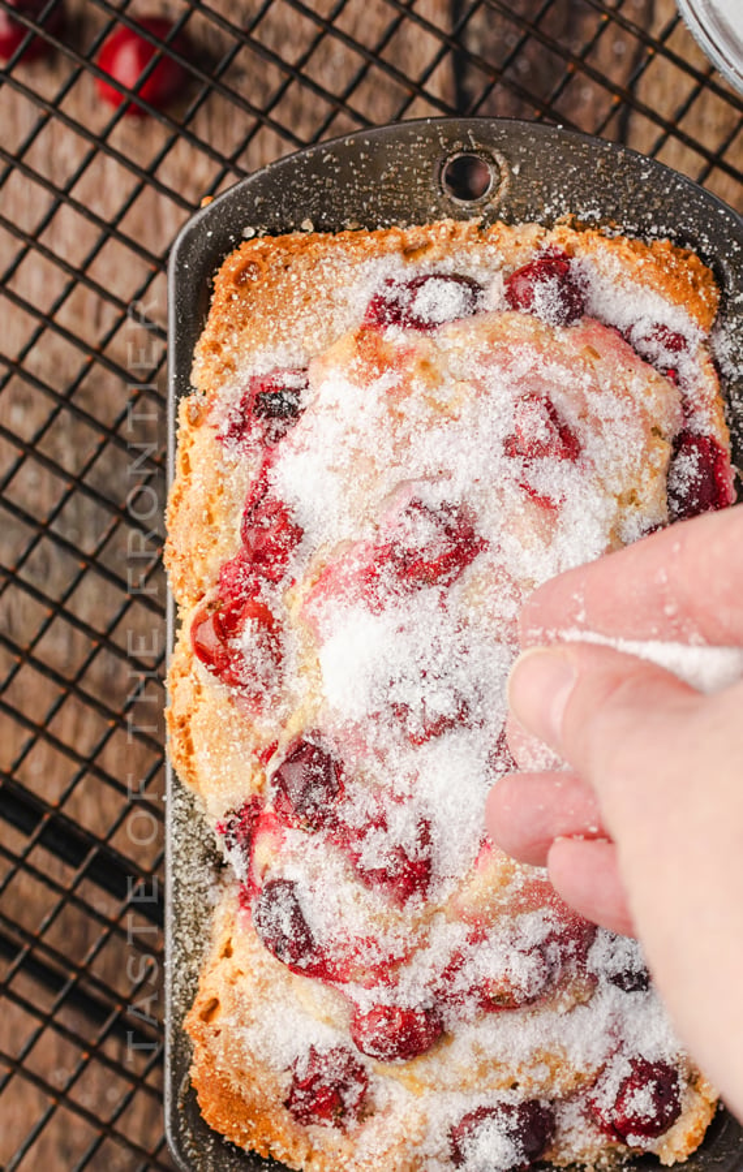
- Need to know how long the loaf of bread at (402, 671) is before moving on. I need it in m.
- 0.123 meters
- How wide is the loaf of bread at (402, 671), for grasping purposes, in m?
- 0.076 meters
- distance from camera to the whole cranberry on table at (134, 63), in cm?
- 32.1 centimeters
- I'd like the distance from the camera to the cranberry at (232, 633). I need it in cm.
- 24.4 centimeters
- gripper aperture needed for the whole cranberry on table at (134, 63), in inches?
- 0.6 inches
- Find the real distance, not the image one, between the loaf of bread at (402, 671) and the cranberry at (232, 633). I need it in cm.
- 2.5 centimeters
